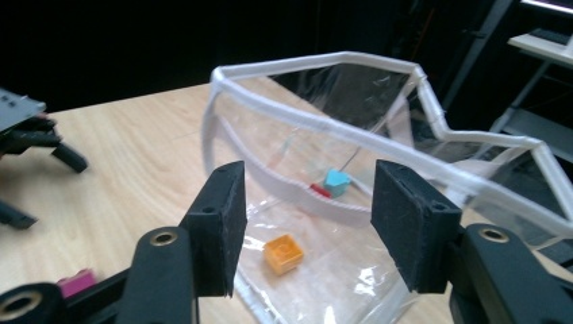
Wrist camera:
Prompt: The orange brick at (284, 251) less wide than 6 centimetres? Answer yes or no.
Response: yes

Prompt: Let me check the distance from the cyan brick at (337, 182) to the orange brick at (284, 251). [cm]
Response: about 13.5 centimetres

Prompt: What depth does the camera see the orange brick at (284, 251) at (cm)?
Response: about 32.1 centimetres

